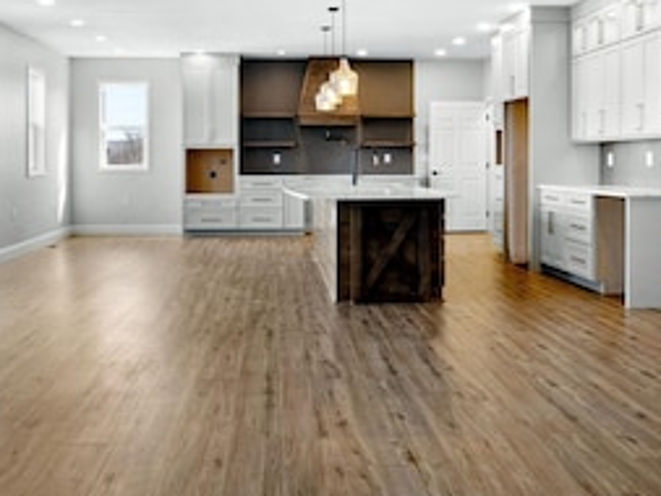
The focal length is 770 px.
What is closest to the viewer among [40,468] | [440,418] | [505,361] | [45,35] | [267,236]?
[40,468]

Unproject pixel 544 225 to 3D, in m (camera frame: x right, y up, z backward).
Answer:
(2.28, 0.26, -8.24)

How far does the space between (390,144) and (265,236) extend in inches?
101

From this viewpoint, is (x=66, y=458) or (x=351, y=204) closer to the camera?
(x=66, y=458)

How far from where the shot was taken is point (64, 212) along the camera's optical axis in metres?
11.7

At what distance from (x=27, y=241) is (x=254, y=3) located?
449 cm

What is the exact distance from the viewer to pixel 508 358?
4.64 metres

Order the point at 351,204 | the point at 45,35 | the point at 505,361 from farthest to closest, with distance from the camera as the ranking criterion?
the point at 45,35 > the point at 351,204 > the point at 505,361

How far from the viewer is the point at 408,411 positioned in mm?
3695

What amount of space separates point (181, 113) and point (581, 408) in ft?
30.5

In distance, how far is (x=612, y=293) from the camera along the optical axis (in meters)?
6.85

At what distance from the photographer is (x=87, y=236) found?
11.9m

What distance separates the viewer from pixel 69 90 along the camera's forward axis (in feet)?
38.5

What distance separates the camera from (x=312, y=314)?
6.06 metres

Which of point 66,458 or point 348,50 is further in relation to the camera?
point 348,50

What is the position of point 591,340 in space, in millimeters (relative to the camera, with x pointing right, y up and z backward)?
(1713, -595, -5132)

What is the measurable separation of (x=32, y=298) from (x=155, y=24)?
12.9ft

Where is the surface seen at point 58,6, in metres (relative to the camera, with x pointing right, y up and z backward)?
(-2.85, 2.55, -7.92)

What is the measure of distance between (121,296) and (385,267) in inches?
92.0

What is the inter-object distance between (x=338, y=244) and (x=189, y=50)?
5919 mm

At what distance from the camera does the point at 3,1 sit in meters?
7.66

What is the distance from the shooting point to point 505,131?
936 cm
